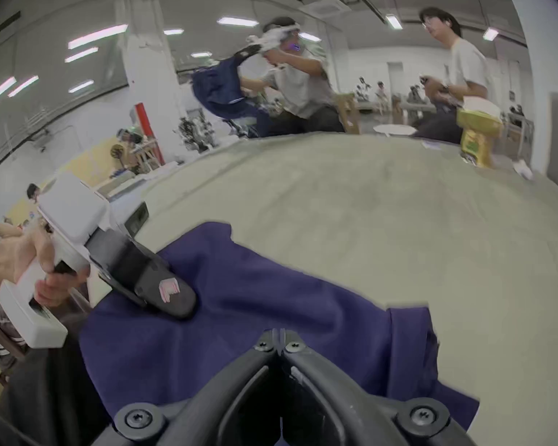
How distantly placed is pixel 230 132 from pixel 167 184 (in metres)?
3.826

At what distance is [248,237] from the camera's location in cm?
32.5

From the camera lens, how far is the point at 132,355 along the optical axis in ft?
0.497

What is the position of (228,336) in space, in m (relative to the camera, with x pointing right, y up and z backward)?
(-0.048, -0.107, -0.174)

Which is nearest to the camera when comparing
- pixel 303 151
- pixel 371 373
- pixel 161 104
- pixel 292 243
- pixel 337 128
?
pixel 371 373

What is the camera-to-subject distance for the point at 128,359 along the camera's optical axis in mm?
146

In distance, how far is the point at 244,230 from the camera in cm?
34.4

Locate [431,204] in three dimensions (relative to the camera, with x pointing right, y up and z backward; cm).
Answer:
(26.9, 3.8, -30.1)

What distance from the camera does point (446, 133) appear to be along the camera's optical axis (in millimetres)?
750

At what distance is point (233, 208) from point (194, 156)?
3685mm

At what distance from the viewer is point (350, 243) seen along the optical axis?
0.869 ft

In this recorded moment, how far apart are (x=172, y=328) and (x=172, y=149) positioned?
15.189ft

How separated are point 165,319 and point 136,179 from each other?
3.042m

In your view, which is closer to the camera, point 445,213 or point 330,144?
point 445,213

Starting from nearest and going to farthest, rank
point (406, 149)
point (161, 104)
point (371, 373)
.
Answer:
point (371, 373)
point (406, 149)
point (161, 104)

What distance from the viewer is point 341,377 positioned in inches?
2.45

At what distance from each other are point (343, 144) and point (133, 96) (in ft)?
16.606

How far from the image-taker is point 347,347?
13.2cm

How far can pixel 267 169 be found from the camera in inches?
24.12

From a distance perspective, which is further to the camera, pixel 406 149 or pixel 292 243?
pixel 406 149

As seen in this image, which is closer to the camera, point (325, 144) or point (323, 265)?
point (323, 265)

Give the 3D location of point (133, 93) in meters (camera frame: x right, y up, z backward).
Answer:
(-3.140, 2.914, -3.215)

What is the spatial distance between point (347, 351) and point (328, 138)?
927mm
